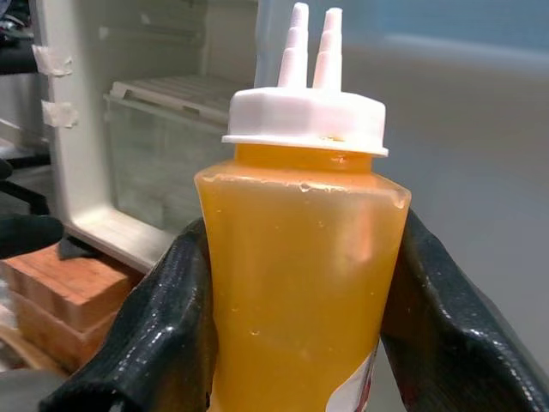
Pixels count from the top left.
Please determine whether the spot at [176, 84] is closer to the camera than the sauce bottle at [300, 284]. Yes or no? No.
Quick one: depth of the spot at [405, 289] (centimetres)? Approximately 6.7 centimetres.
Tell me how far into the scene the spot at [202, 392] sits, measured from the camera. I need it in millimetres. 64 millimetres, roughly.
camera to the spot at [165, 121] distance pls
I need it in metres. Close to 0.541 metres.
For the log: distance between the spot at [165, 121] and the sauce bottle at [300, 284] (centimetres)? Around 52.4 centimetres.
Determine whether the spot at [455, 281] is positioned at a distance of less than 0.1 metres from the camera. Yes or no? Yes.
